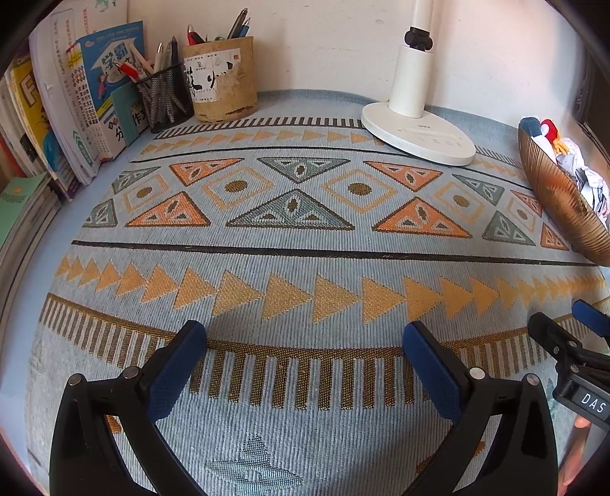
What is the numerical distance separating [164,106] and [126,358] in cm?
34.4

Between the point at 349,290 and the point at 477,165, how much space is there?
259 millimetres

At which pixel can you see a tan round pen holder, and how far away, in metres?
[223, 80], 0.220 metres

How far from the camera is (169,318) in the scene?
4.58 inches

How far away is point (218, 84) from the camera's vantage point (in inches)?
8.73

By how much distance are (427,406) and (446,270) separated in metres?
0.09

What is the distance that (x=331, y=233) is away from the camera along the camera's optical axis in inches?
5.98

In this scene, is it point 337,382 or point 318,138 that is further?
point 318,138

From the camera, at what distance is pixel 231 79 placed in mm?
223

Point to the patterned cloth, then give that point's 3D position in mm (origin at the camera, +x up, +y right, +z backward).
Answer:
(305,237), at (11, 2, -150)

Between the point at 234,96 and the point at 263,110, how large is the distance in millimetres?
56

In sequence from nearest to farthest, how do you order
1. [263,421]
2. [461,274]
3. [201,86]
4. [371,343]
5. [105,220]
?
[263,421] < [371,343] < [461,274] < [105,220] < [201,86]

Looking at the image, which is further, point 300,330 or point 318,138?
point 318,138

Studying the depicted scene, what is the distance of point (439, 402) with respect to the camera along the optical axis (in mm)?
63

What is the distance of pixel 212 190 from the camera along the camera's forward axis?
0.595ft

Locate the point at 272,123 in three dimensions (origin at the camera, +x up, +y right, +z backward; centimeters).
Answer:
(16.2, -3.8, -25.8)

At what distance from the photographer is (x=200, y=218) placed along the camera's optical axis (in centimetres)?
16.2

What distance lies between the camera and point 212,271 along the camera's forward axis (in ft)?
0.44

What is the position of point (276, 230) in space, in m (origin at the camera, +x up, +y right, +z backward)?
(0.016, -0.017, -0.154)

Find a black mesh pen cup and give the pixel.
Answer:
(164, 95)
